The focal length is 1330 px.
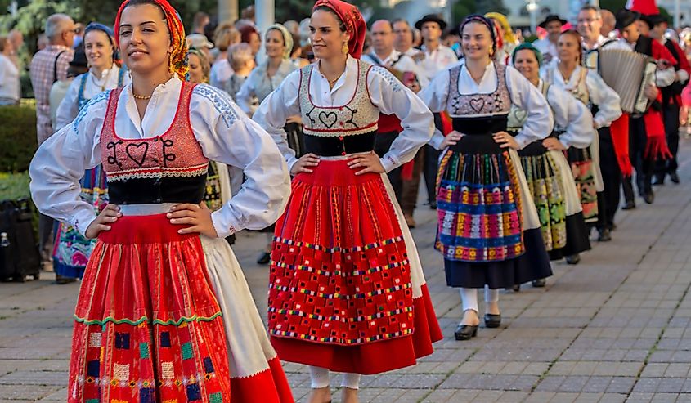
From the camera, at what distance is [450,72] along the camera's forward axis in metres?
7.70

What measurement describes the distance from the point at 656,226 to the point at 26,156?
6504 mm

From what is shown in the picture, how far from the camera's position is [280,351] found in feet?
19.6

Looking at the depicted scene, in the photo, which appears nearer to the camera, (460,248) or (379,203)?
(379,203)

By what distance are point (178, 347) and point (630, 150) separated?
32.5 ft

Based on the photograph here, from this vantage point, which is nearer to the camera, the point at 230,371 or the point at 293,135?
the point at 230,371

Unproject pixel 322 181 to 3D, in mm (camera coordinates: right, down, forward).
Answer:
(-104, -93, 6035)

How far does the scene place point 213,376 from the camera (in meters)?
4.20

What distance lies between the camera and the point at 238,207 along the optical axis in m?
4.33

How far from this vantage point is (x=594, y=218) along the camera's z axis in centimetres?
1065

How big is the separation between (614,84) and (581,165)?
143 centimetres

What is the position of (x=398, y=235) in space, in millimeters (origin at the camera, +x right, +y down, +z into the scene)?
(240, 155, 6012)

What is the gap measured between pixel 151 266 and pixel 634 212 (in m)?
10.0

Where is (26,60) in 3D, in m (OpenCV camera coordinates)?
(-5.82, -2.58, 24.30)

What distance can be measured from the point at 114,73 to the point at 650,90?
20.7 ft

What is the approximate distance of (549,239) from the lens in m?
9.42

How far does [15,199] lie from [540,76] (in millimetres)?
4095

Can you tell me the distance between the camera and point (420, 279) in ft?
20.4

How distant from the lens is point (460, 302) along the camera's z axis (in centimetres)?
878

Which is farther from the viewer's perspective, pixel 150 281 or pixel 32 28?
pixel 32 28

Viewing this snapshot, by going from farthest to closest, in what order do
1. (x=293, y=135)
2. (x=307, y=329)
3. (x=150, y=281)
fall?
(x=293, y=135) > (x=307, y=329) > (x=150, y=281)

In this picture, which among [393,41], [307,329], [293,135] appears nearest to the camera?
[307,329]

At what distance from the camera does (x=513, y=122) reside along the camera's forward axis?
888cm
